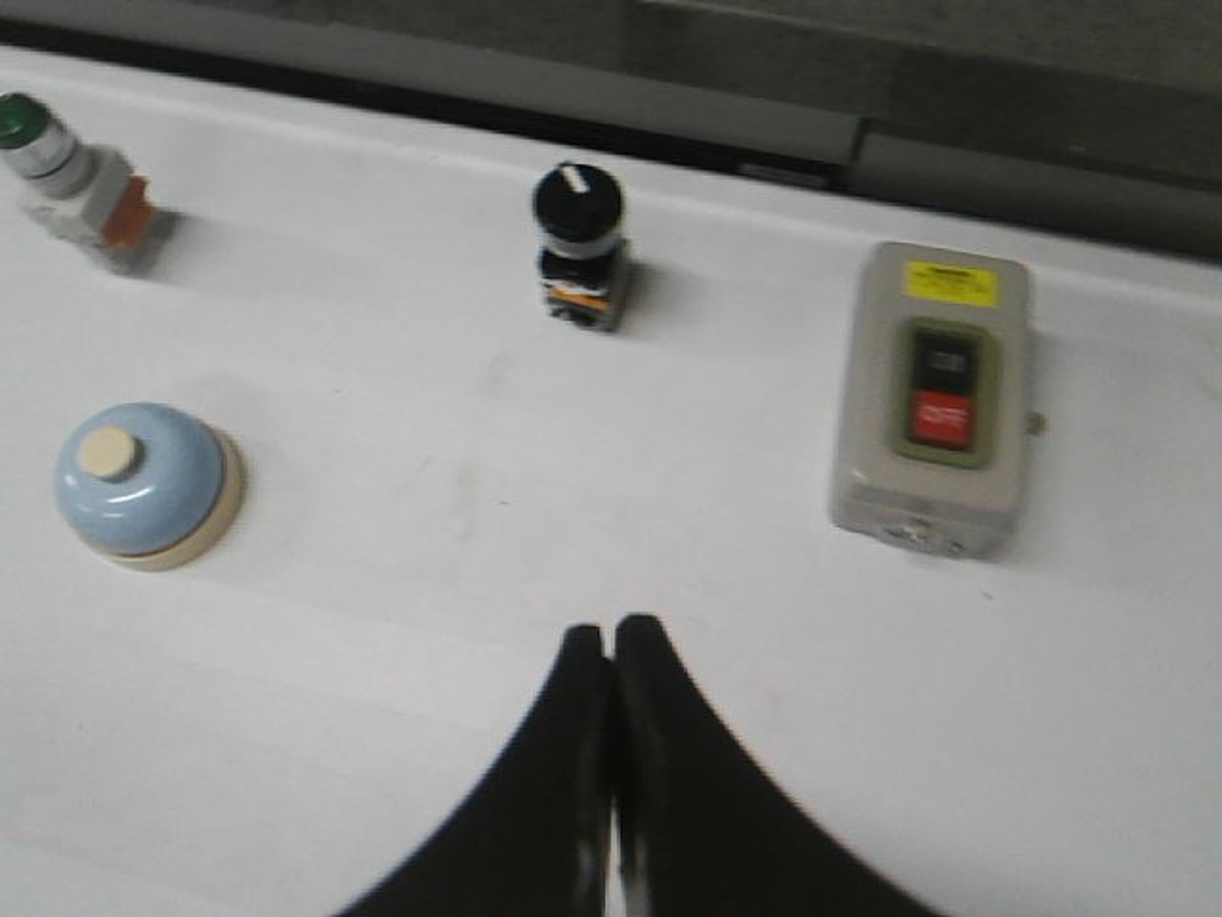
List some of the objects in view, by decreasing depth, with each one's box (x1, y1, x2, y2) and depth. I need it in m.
1. blue round button: [55, 403, 225, 556], 0.336 m
2. gray switch box: [831, 243, 1029, 556], 0.317 m

